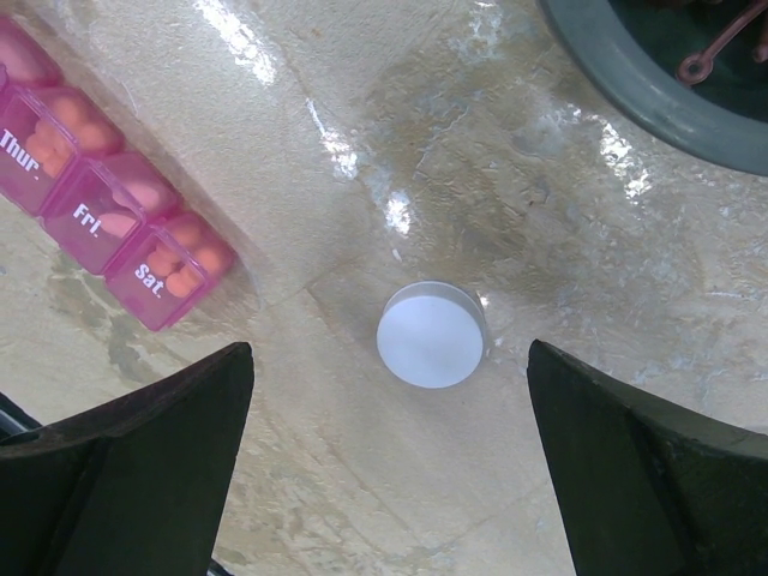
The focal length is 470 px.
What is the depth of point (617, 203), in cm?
14.9
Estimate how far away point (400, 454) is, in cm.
21.1
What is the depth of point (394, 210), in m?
0.16
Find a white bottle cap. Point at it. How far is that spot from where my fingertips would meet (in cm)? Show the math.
Where the fingertips would meet: pixel (389, 352), depth ≈ 14.9 cm
White bottle cap: pixel (432, 335), depth ≈ 16.8 cm
Ahead = object depth − fingertip depth = 16.8 − 14.9 = 1.9 cm
Right of the fingertips ≈ 1.5 cm
Down from the fingertips ≈ -0.4 cm
Total distance = √(ahead² + right² + down²) = √(1.9² + 1.5² + (-0.4)²) = 2.5 cm
